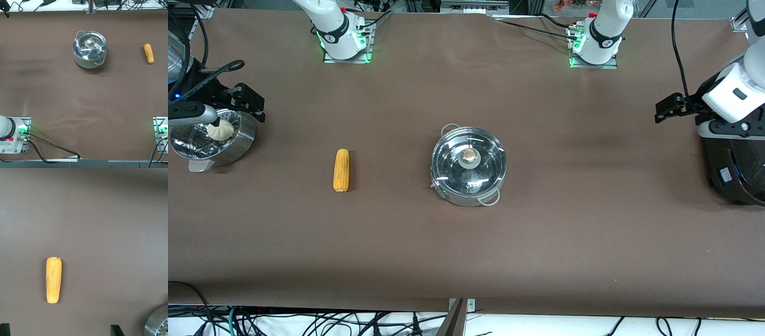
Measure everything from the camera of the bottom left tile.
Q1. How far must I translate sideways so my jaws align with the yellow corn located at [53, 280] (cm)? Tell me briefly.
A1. Close to 4.7 centimeters to the left.

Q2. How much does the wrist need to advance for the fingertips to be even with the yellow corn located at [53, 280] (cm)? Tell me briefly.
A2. 39.2 centimeters.

